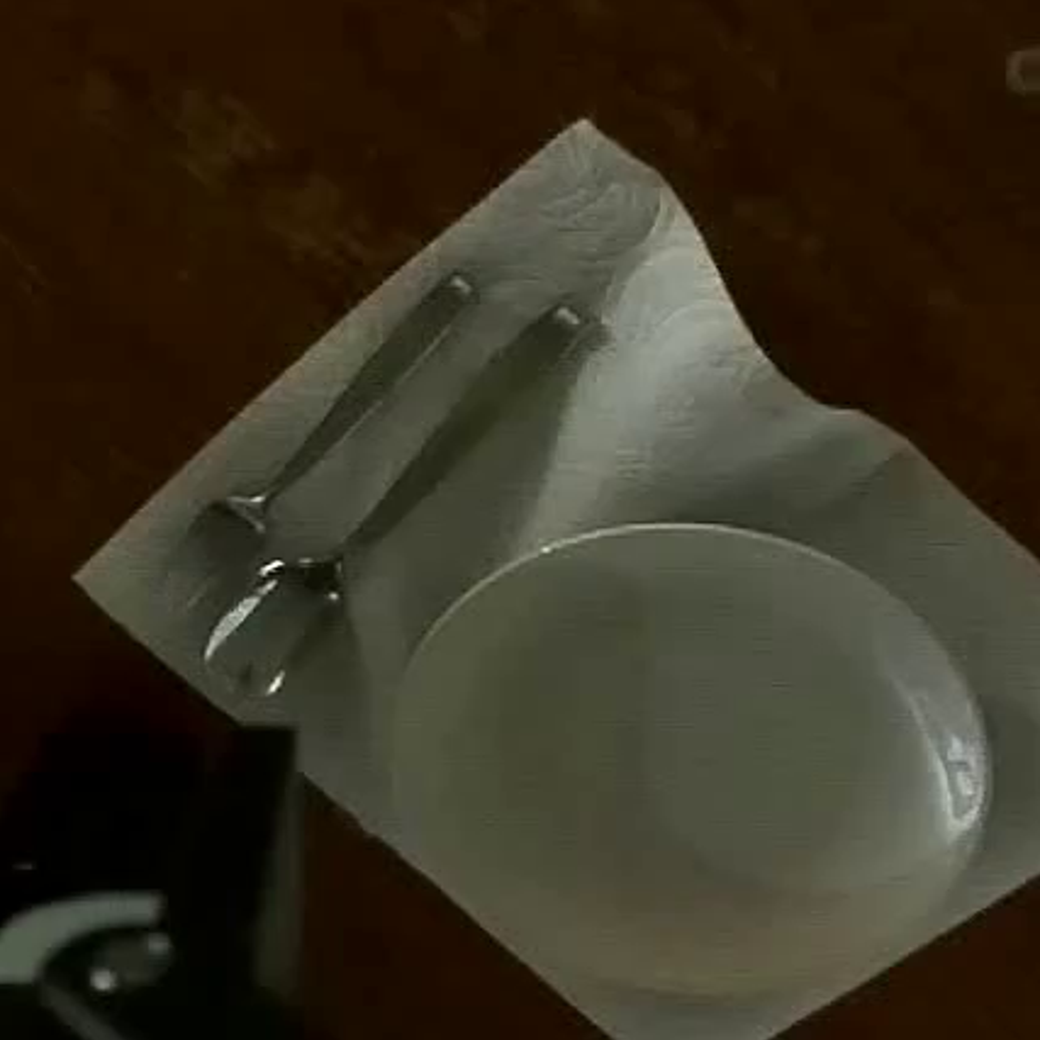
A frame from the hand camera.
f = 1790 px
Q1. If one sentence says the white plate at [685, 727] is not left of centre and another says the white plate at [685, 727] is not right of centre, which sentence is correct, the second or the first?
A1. the first

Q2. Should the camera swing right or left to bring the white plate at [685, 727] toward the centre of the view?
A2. right

